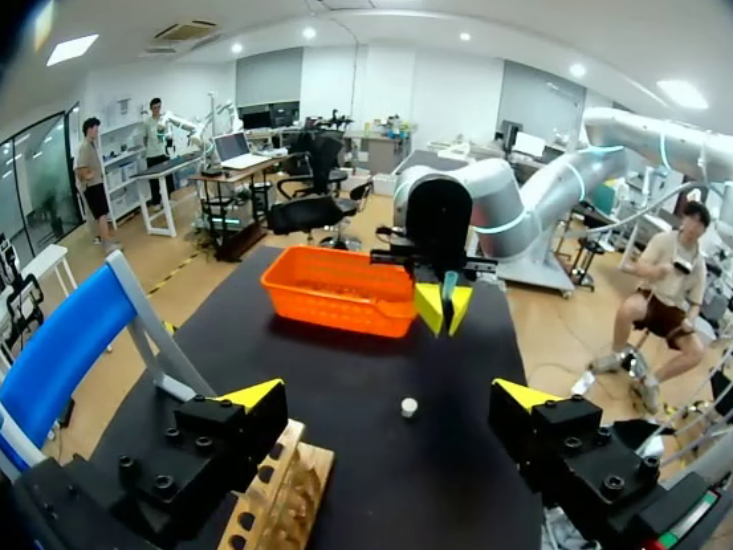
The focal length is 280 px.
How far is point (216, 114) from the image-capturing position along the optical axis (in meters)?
2.29

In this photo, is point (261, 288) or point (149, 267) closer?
point (261, 288)

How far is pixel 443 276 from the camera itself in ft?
0.93

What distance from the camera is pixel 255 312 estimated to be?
559 millimetres

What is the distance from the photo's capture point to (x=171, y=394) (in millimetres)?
360

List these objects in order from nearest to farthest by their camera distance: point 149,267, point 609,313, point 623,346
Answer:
point 623,346
point 609,313
point 149,267

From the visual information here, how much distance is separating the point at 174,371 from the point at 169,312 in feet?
5.18

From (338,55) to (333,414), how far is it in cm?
560.7

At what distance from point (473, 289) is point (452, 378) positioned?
11.40 inches

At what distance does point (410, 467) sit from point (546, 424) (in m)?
0.33

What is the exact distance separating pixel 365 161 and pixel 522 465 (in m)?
4.08

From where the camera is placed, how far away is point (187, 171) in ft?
12.73

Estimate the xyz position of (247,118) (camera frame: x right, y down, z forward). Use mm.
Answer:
(-2591, -3321, 4949)

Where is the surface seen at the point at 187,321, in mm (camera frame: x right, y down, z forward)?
(-390, 97, 517)

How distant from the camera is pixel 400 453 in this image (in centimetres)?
33.1

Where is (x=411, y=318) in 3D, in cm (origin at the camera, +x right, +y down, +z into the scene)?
(7.7, 7.6, 47.8)

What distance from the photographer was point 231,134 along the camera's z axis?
1935mm

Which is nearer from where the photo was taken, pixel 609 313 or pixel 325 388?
pixel 325 388

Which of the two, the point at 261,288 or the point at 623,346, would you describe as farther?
the point at 623,346

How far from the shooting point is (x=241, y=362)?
449mm

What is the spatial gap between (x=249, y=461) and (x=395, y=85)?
204.33 inches

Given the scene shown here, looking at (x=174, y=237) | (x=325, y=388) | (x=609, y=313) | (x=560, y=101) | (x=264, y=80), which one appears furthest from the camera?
(x=264, y=80)

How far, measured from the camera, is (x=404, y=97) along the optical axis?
4.12m
